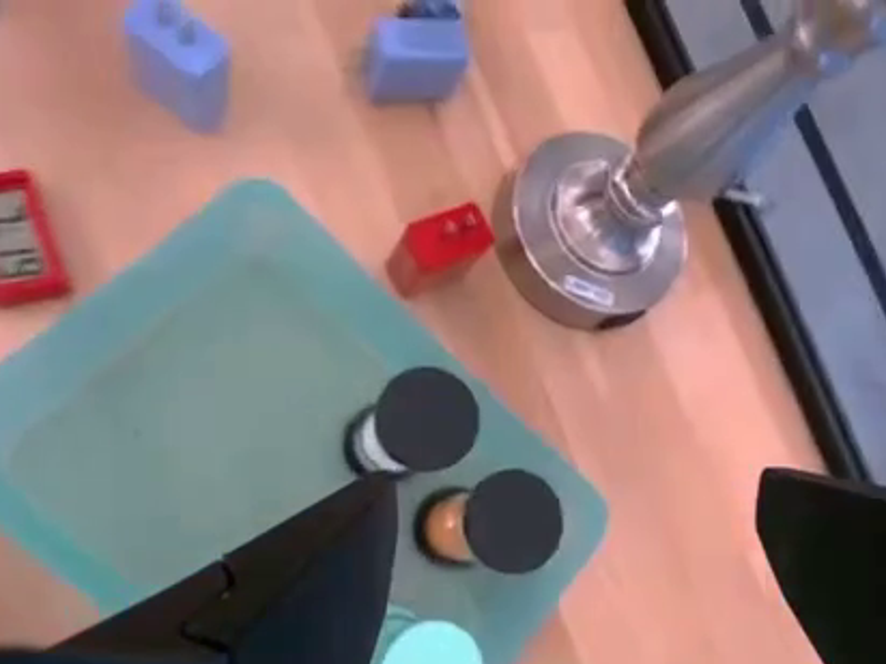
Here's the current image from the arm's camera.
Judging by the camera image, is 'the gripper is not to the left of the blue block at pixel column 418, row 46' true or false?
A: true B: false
A
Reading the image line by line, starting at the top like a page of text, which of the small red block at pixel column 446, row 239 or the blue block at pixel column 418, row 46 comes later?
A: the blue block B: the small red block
B
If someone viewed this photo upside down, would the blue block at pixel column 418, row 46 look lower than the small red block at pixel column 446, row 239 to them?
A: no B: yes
B
